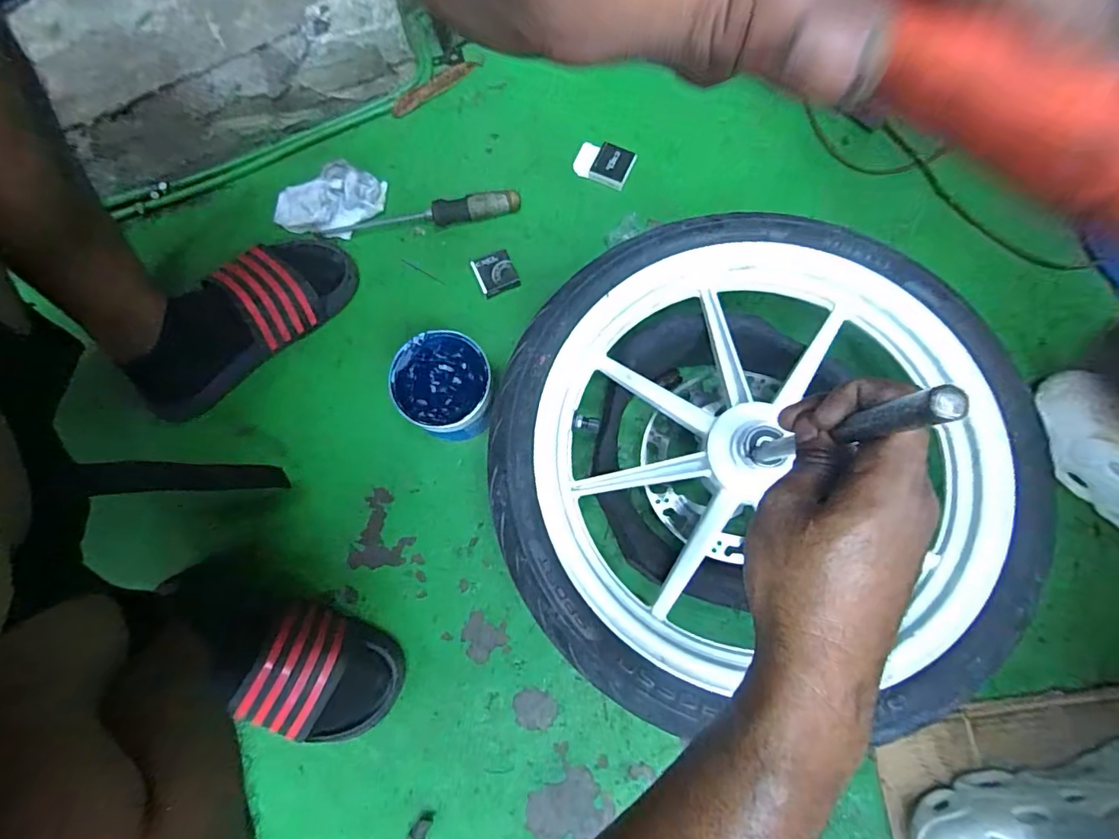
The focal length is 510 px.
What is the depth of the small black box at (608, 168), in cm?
65.2
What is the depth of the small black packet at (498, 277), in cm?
62.1
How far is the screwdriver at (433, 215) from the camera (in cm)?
63.6
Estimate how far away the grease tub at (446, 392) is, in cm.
55.7
